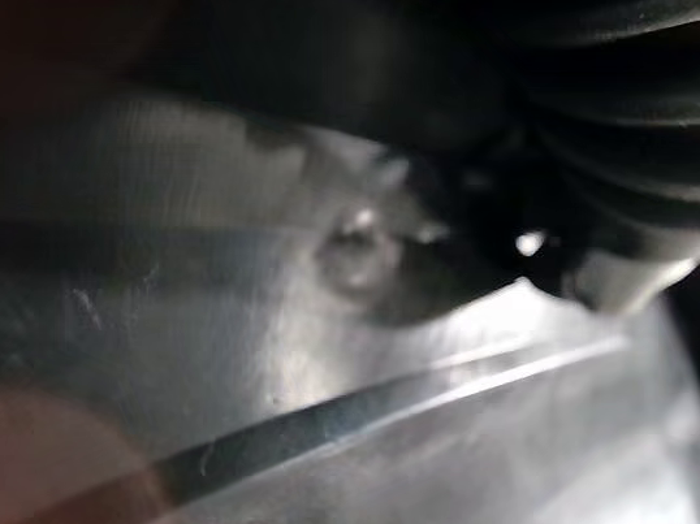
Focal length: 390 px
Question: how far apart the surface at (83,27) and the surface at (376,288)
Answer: 63mm

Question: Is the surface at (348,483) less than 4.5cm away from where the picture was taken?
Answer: No

